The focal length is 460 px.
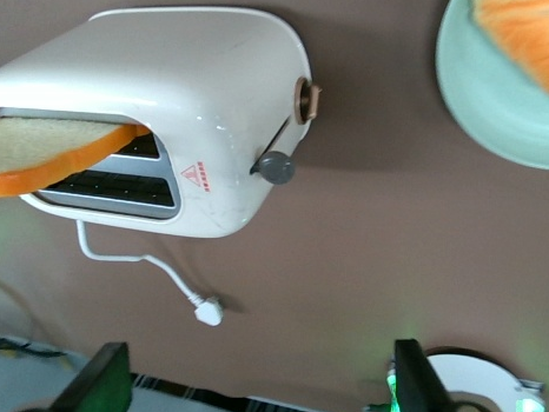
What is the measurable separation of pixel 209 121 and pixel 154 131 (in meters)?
0.04

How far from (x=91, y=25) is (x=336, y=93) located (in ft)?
0.72

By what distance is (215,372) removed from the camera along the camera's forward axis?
826mm

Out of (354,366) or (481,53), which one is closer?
(481,53)

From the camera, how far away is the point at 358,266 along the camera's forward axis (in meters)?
0.54

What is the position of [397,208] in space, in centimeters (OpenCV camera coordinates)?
(12.7, 0.3, 46.3)

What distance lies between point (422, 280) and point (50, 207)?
0.39 meters

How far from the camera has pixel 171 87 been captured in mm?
273

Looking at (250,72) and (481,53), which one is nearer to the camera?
(250,72)

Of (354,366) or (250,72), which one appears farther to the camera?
(354,366)

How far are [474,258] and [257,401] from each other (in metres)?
0.54

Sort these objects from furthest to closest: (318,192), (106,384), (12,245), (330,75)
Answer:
(12,245) → (318,192) → (330,75) → (106,384)

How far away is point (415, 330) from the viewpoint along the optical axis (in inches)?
22.59

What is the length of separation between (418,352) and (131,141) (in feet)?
0.85

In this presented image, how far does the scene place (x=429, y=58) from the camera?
1.171ft

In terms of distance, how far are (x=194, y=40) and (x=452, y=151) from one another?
0.796 feet

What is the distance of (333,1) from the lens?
0.35m

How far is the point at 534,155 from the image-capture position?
0.36 m

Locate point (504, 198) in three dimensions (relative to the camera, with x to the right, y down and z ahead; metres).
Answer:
(0.215, -0.007, 0.413)

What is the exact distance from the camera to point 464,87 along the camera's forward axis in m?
0.35

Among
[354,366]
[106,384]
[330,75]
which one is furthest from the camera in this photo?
[354,366]

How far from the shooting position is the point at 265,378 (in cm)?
77.8

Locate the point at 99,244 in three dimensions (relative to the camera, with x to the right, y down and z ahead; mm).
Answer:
(-260, 56, 690)
